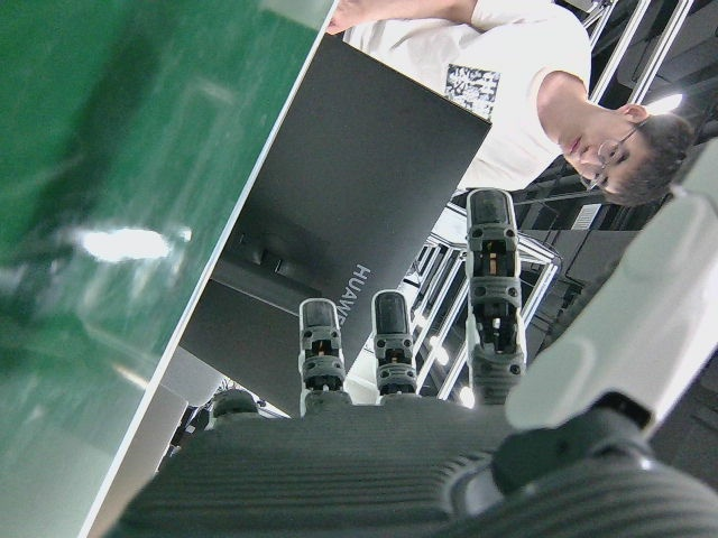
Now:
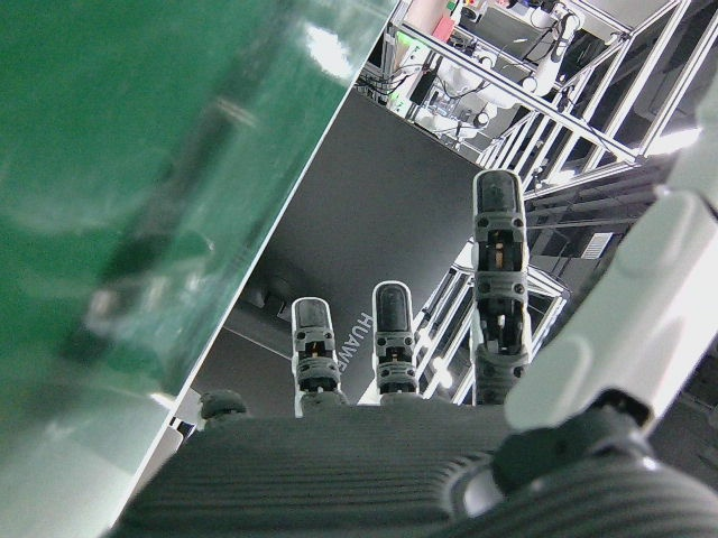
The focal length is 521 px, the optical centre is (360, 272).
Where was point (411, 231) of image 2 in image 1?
[401, 179]
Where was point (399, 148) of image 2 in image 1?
[386, 96]
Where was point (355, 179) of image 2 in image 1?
[343, 130]
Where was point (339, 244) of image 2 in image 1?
[331, 197]
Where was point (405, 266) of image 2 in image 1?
[397, 214]
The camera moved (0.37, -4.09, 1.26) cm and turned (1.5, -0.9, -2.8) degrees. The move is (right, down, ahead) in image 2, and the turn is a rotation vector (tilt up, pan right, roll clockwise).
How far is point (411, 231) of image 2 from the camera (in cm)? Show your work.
Match in image 1: (401, 179)
Lens distortion: small
With the camera's turn undone = (401, 179) rotated by (-1.5, 0.9, 2.8) degrees = (413, 195)
Shift in y = 195 - 231 = -36 px
Pixels from centre = 195 - 272 = -77 px
Depth = (focal length * move down - pixels from centre * move ahead) / shift = (521 * (-4.09) - (-77) * 1.26) / (-36) = (-2130.89 - (-97.02)) / (-36) = -2033.87 / (-36) = 56.5 cm
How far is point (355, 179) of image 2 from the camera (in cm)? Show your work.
Match in image 1: (343, 130)
Lens distortion: small
With the camera's turn undone = (343, 130) rotated by (-1.5, 0.9, 2.8) degrees = (358, 144)
Shift in y = 144 - 179 = -35 px
Pixels from centre = 144 - 272 = -128 px
Depth = (focal length * move down - pixels from centre * move ahead) / shift = (521 * (-4.09) - (-128) * 1.26) / (-35) = (-2130.89 - (-161.28)) / (-35) = -1969.61 / (-35) = 56.3 cm
